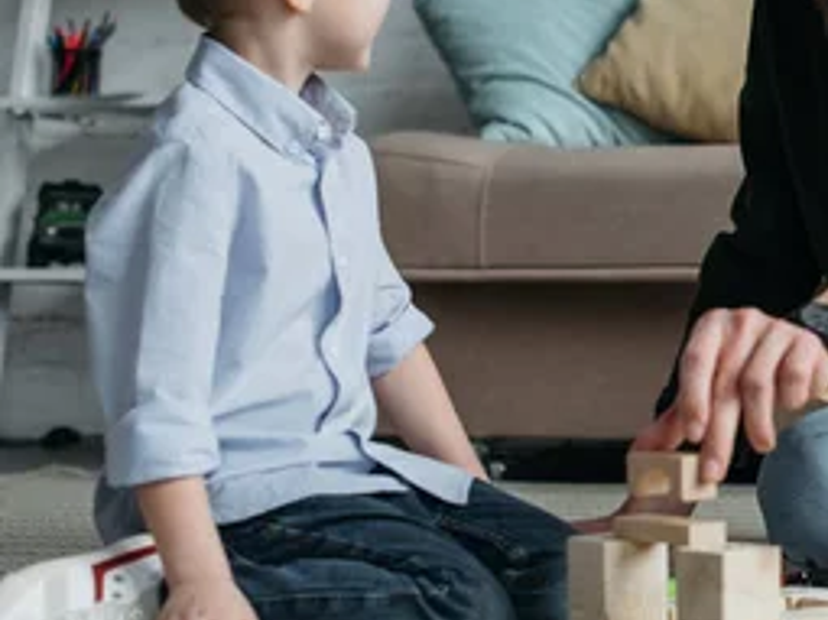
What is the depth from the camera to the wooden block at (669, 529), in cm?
348.9
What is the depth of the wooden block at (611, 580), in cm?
356.6
